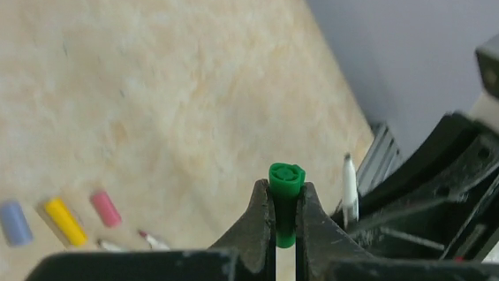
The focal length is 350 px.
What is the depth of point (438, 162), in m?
0.228
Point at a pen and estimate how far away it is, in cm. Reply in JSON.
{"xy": [350, 201], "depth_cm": 21.1}
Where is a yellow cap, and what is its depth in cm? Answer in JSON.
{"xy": [56, 208], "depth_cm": 25.8}
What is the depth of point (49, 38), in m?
0.290
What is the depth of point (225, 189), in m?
0.396
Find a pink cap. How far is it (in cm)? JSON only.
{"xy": [101, 201], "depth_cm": 28.8}
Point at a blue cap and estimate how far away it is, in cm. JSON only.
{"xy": [18, 234], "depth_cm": 24.1}
